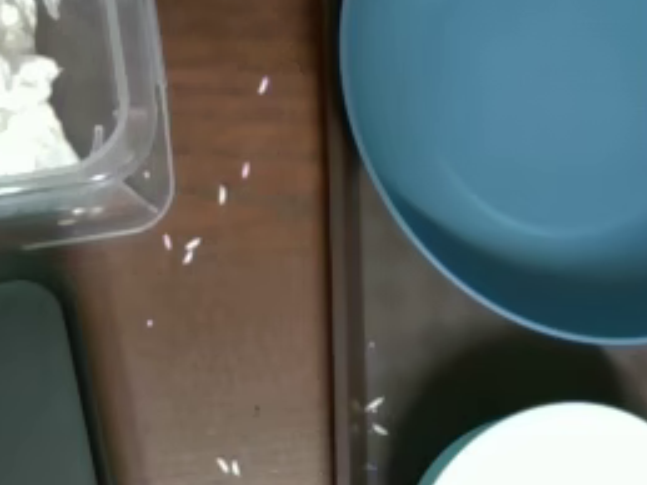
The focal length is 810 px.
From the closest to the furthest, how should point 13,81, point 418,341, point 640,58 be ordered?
point 13,81 < point 418,341 < point 640,58

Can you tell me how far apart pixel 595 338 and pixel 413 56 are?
0.128 metres

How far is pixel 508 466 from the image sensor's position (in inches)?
12.25

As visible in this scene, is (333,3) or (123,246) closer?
(123,246)

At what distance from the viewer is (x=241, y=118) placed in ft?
1.038

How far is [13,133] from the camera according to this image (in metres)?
0.277

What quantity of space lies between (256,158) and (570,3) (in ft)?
0.478

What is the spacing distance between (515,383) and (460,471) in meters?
0.042

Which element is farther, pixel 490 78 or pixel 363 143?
pixel 490 78

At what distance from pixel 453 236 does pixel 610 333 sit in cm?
7.0

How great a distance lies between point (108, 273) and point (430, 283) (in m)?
0.124

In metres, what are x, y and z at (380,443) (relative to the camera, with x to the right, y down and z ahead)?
(0.022, 0.078, 0.312)

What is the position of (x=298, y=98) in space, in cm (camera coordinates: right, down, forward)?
(-1.0, -5.6, 32.1)

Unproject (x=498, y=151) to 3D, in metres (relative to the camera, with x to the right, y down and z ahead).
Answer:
(0.070, -0.036, 0.329)

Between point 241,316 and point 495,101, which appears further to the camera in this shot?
point 495,101

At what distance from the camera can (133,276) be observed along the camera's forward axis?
0.304m

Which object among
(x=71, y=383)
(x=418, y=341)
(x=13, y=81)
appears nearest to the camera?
(x=13, y=81)

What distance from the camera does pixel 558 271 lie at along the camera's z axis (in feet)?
1.066

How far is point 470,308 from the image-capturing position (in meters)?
0.323

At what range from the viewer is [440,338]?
320 mm

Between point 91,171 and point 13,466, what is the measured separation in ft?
0.454

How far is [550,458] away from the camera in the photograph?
309 millimetres

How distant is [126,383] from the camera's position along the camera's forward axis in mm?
300
